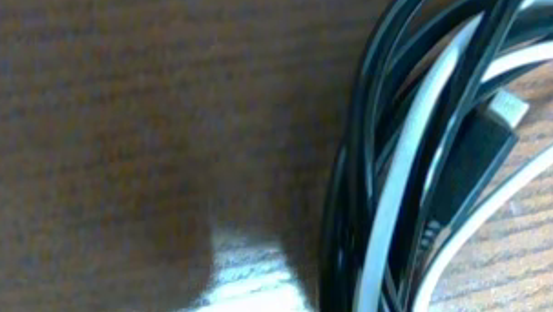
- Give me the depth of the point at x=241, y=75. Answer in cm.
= 10.2
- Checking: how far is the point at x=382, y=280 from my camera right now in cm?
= 9.8
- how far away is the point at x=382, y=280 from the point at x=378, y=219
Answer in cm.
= 1.0
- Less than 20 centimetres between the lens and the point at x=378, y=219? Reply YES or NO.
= YES
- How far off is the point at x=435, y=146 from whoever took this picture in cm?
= 9.8
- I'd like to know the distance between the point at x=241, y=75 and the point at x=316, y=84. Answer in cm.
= 1.3
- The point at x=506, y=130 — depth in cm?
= 10.4
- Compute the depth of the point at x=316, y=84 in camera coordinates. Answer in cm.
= 10.4
